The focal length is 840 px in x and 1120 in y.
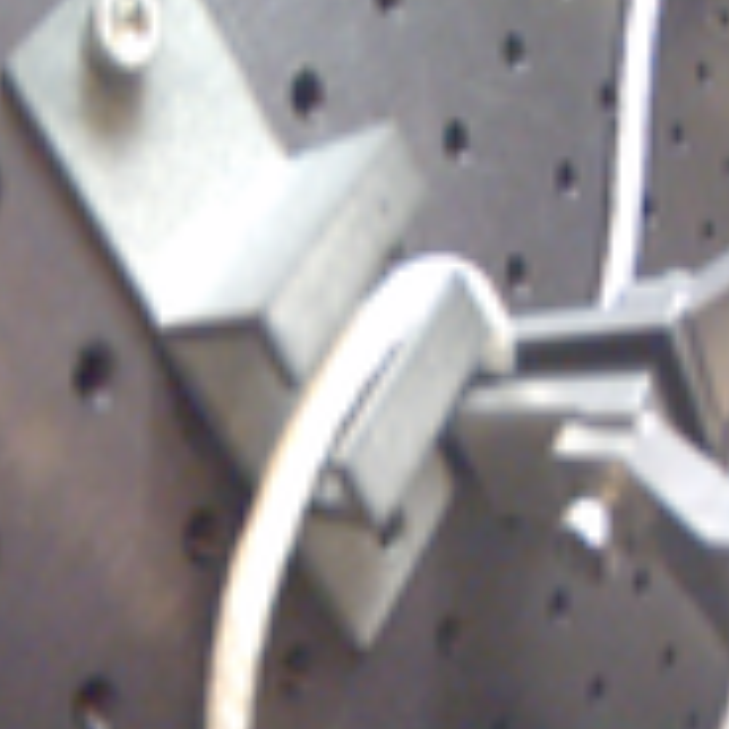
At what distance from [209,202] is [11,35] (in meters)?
0.03

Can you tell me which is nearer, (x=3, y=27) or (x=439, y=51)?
(x=3, y=27)

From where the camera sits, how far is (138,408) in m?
0.11

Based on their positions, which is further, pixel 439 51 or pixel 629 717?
pixel 629 717

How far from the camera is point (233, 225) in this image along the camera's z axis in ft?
0.38

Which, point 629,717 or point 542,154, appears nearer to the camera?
point 542,154

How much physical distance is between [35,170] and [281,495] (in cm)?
4.5

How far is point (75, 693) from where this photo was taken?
4.05 inches

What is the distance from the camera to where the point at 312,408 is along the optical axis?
0.11 meters

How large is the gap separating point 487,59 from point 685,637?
0.423ft

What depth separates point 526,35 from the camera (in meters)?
0.17

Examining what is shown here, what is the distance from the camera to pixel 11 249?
0.10 metres

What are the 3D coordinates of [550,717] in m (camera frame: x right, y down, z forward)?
(0.040, 0.056, 0.169)

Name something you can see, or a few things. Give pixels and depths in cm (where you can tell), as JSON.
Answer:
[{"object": "grey fixture", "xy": [209, 162], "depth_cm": 11.4}, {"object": "cable", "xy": [265, 526]}]

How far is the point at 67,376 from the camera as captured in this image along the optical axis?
10.3 cm

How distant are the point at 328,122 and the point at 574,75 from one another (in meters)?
0.07

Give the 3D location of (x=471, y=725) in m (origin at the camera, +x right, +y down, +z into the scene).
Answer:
(0.021, 0.052, 0.153)

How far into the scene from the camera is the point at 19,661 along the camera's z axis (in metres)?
0.10
